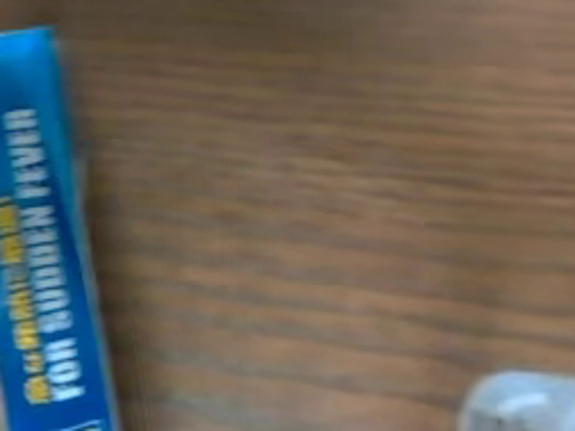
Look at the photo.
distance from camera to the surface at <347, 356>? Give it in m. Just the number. 0.259
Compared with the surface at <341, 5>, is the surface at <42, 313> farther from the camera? no
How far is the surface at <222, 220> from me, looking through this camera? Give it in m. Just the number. 0.254
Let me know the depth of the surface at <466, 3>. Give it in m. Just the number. 0.280
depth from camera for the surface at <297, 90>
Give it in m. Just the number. 0.263
